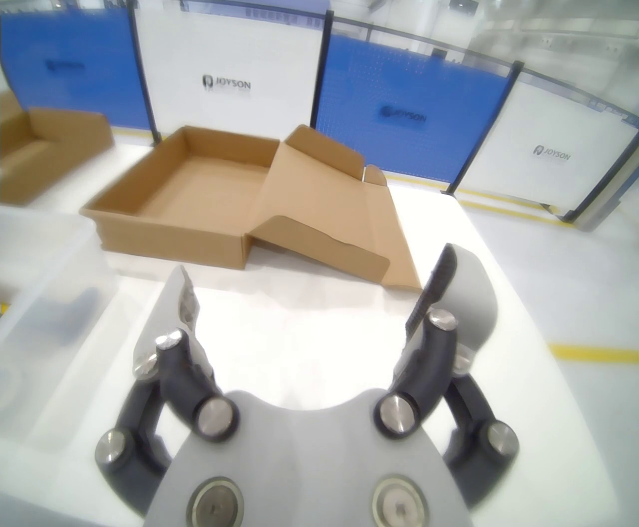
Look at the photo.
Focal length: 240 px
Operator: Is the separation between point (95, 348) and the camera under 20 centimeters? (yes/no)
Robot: No
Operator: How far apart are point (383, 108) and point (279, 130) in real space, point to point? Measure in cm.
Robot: 94 centimeters
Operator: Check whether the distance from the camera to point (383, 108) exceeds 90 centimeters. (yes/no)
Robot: Yes
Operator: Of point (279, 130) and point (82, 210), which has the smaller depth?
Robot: Point (82, 210)
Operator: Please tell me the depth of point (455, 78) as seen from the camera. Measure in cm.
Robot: 182 centimeters
